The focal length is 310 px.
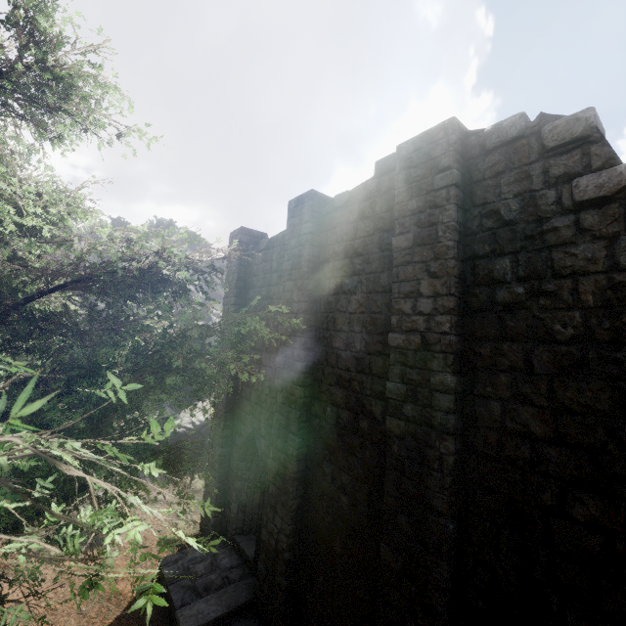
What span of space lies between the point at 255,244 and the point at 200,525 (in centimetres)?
1202

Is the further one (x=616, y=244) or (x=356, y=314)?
(x=356, y=314)

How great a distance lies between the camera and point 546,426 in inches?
177

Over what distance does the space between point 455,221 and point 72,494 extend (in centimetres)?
711

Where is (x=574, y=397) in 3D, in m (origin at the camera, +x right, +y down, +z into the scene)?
(3.58, 1.16, 4.28)

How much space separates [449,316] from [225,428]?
10165mm

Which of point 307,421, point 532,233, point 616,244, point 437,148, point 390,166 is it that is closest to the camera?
point 616,244

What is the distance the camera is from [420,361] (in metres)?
5.74

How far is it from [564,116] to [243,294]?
35.7 feet

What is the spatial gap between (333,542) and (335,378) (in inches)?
152

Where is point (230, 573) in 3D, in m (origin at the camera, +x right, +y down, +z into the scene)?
(-2.67, 8.41, 10.10)

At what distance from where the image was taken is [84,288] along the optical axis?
4.26 meters

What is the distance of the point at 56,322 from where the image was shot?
11.8 ft

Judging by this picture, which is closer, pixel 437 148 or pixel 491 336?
pixel 491 336

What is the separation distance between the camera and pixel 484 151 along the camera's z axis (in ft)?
18.4

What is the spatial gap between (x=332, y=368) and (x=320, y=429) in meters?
1.68

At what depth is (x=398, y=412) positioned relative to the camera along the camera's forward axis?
19.6 feet

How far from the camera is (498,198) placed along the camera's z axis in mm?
5344

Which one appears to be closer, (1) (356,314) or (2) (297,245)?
(1) (356,314)

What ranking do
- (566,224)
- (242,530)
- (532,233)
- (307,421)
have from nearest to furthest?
(566,224), (532,233), (307,421), (242,530)

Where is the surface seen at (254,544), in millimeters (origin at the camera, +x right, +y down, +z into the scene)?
(-2080, 8268, 11188)

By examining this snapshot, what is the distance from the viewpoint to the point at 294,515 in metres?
8.39

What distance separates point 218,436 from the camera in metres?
12.5
